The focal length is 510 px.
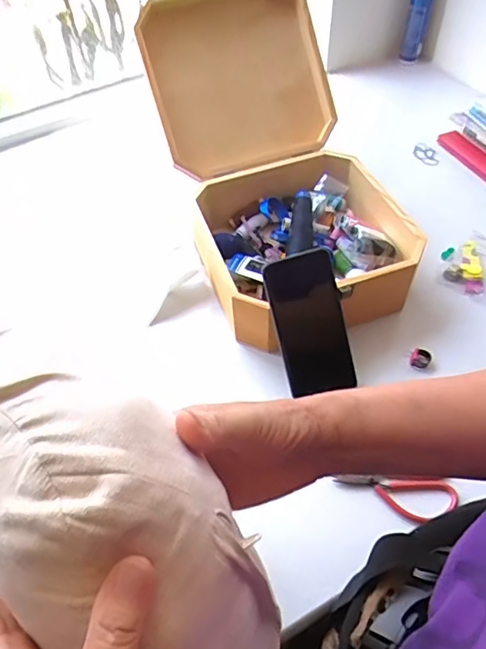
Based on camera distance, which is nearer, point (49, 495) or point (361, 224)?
point (49, 495)

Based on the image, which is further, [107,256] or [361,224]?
[107,256]

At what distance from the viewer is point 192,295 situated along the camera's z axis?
0.689 m

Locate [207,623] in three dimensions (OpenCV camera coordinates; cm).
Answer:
(-1.6, 13.1, 22.0)

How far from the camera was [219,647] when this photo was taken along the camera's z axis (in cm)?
22.8

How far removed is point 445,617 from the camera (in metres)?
0.277

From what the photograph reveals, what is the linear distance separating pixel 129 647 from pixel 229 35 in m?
0.713

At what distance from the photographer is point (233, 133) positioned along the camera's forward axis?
0.743m

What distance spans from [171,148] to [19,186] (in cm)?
28.6

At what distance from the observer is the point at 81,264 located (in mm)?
800

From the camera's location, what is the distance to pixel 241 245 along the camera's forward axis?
0.690 meters

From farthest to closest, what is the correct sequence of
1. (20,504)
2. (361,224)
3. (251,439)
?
(361,224) → (251,439) → (20,504)

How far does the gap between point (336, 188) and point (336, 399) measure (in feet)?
1.559

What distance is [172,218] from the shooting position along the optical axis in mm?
771

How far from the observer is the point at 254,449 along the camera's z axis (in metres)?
0.288

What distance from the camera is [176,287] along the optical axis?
681mm

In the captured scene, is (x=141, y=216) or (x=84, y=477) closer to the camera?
(x=84, y=477)

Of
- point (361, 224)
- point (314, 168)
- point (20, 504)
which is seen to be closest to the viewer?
point (20, 504)

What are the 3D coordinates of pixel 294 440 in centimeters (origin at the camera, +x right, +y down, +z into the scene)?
(3.0, 6.7, 29.4)

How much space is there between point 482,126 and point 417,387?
67.9cm

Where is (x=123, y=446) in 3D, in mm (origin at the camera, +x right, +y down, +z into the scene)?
(-51, 52, 214)

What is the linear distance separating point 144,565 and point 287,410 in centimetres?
13.1

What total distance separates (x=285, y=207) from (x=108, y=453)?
1.905ft
